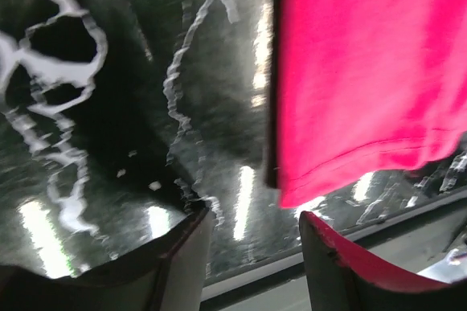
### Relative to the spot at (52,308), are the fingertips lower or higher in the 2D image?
higher

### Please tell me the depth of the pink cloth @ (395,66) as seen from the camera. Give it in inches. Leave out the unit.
5.5

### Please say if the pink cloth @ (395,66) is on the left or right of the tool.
right

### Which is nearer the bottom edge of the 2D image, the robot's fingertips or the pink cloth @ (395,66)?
the robot's fingertips

